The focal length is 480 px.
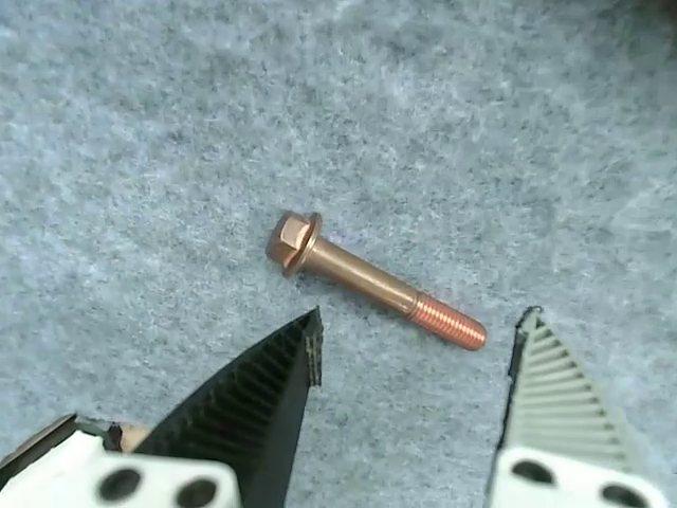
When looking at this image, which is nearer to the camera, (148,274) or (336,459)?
(148,274)

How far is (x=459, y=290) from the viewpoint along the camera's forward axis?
0.150 meters

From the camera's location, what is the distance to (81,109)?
13.1cm

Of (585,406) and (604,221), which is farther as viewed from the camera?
(604,221)

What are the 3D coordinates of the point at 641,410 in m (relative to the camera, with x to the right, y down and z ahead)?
(0.106, 0.054, 0.167)

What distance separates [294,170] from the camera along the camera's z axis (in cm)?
13.6

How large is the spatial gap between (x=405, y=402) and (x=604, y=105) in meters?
0.112

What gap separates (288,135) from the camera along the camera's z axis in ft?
0.433

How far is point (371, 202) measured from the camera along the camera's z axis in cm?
13.9

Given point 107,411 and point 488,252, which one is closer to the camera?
point 488,252

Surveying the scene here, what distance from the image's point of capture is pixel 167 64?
0.412 ft

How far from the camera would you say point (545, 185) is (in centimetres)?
13.5

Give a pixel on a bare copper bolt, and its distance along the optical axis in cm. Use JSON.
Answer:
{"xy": [370, 279], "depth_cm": 14.0}

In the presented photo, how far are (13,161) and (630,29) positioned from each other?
0.170 m

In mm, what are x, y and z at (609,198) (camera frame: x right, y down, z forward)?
(77, -16, 136)

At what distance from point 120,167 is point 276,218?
0.047m

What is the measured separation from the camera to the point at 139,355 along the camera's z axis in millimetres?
167
